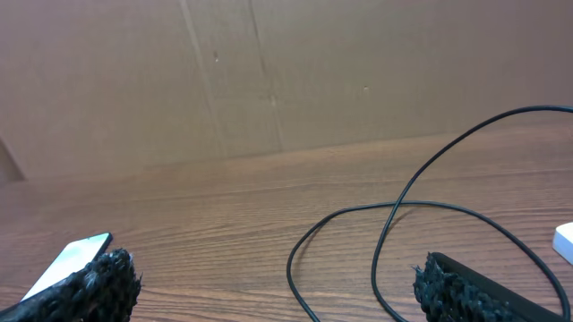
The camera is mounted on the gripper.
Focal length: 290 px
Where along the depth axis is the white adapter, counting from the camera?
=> approx. 281mm
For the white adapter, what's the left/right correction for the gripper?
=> right 272mm
